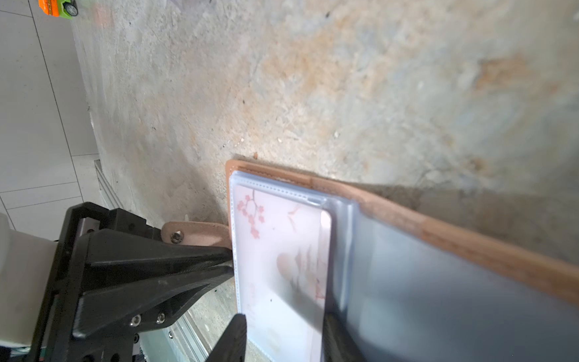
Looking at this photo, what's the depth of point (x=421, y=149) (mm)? I'd estimate 63 millimeters.
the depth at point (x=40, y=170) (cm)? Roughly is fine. It's roughly 47 centimeters from the lens.
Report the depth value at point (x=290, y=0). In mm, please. 84 millimeters from the camera.
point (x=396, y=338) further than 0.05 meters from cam yes
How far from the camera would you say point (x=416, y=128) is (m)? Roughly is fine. It's about 0.06 meters away.
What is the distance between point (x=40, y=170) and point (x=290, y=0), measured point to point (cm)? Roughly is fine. I'd say 66 centimeters.
